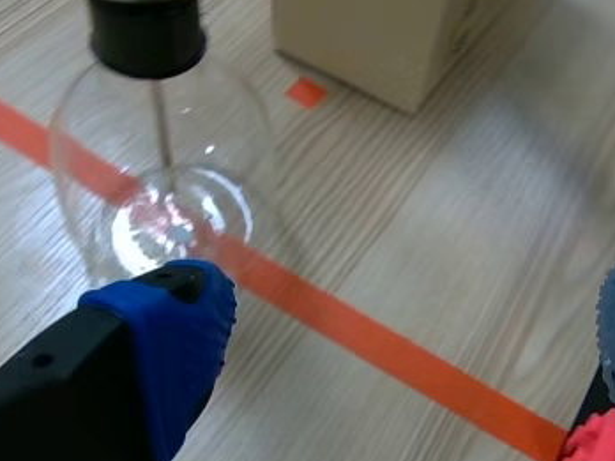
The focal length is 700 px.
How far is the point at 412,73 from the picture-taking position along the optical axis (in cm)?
37.2

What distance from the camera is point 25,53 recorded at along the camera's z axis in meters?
0.41

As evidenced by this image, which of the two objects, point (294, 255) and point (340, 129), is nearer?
point (294, 255)

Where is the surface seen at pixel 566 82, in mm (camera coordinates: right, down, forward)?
(160, -92, 421)

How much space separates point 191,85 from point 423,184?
152 mm

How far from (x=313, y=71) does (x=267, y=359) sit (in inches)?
7.25

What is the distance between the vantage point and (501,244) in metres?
0.35

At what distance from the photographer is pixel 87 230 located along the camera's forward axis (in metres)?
0.29

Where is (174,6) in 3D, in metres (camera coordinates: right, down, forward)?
(-0.041, -0.070, 0.225)

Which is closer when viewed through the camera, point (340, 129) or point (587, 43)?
point (340, 129)

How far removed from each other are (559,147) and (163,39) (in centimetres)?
24.7

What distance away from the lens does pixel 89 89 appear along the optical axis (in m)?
0.27

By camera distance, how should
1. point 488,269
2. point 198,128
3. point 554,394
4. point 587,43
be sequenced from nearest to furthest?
point 198,128 → point 554,394 → point 488,269 → point 587,43

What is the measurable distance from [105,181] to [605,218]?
25.4 cm

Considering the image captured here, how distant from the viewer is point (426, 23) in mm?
343

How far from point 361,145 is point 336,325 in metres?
0.11

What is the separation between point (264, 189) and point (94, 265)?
0.282 feet

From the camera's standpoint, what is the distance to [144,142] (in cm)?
26.3

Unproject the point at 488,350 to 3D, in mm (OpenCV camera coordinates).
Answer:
(84, 56, 315)

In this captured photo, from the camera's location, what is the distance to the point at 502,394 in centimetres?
30.2

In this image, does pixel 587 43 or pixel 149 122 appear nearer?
pixel 149 122

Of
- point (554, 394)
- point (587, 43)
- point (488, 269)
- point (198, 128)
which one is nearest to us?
point (198, 128)

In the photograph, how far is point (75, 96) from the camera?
0.897 feet
